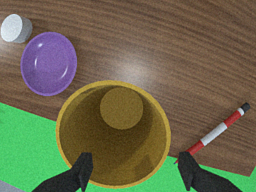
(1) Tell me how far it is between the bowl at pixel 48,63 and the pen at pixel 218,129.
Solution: Roughly 24.0 centimetres in a straight line.
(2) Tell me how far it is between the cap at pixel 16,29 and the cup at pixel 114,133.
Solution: Roughly 18.5 centimetres in a straight line.
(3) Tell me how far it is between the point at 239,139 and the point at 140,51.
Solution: Roughly 19.0 centimetres in a straight line.
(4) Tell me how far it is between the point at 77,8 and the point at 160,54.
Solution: Roughly 12.2 centimetres in a straight line.
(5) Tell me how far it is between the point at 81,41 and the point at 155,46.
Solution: Roughly 9.2 centimetres in a straight line.
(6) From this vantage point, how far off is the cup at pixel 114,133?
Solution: Around 22.5 centimetres.
